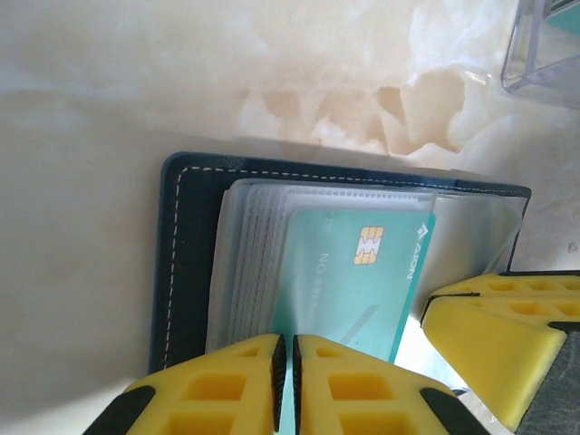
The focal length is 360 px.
Q1. Camera-to-point (343, 67) range, in cm?
A1. Approx. 9.4 cm

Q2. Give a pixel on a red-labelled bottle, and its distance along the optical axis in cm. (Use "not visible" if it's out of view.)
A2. not visible

Q3. What's the depth to point (25, 381), in cm?
A3. Approx. 7.8 cm

Q4. Does this frame include the open slate-blue bifold card holder?
A4. Yes

